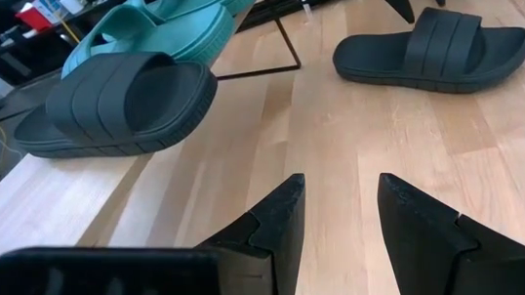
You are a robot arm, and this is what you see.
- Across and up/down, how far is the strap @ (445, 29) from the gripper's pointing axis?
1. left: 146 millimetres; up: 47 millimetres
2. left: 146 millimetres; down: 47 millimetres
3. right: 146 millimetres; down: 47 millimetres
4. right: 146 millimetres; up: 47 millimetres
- 4. right: 146 millimetres; up: 47 millimetres
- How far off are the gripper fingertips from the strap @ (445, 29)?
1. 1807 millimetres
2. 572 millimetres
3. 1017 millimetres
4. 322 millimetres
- 4. 322 millimetres
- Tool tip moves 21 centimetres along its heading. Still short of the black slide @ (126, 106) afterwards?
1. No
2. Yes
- 1. No
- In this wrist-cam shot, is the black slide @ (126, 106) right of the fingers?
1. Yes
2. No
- 2. No
